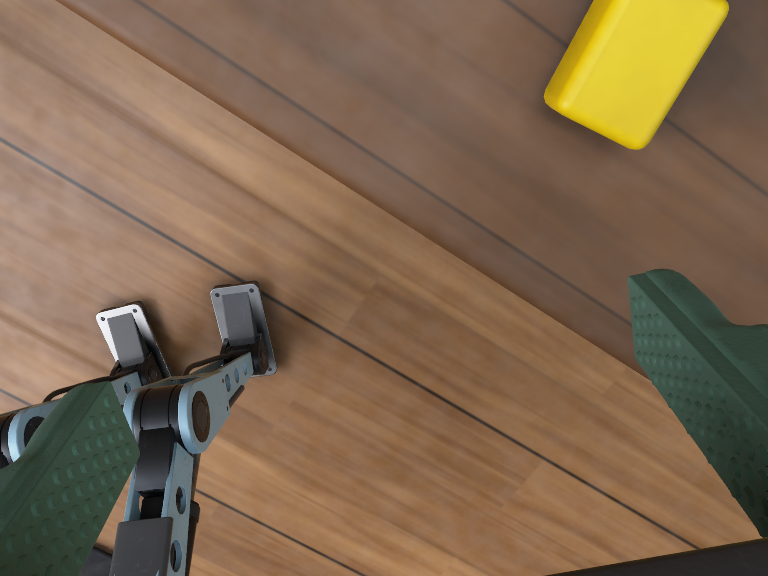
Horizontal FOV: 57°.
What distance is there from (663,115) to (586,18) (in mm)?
72

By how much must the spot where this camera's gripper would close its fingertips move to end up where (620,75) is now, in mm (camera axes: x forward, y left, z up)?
(230, -131, 133)

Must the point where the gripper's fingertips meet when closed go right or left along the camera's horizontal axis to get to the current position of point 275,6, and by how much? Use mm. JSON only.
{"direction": "left", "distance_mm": 62}

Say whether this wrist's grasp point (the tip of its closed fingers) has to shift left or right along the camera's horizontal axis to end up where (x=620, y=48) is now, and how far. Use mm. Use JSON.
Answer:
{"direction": "right", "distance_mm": 130}

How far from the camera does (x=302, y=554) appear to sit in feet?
5.18

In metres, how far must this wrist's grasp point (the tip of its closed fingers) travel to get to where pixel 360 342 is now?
1.23

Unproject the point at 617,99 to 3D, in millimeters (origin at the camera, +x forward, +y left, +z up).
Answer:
(387, -129, 104)

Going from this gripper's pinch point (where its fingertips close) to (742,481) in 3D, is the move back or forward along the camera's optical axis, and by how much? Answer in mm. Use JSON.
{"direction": "back", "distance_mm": 47}

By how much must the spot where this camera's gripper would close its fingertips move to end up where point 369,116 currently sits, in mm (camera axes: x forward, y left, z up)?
(289, 6, 125)

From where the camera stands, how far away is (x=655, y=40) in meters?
0.38

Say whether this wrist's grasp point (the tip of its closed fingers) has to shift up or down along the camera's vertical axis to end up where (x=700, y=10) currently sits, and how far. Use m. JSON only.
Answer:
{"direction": "up", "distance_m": 0.163}

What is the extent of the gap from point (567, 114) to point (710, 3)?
90 millimetres

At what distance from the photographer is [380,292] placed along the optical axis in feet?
4.39

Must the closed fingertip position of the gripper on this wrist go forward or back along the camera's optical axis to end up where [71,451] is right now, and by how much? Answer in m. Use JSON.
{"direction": "back", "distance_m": 0.020}

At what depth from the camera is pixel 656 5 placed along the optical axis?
36.9 cm

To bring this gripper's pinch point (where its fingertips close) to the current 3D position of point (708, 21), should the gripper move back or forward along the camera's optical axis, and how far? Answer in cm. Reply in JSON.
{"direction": "forward", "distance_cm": 22.0}

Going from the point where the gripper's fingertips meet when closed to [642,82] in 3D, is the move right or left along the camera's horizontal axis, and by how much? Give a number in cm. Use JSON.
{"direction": "right", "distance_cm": 14.4}

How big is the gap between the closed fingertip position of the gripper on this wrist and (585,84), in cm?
28.8

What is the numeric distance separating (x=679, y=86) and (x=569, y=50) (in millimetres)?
66

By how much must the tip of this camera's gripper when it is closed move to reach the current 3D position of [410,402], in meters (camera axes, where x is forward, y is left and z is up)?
(1.278, -0.057, -0.216)
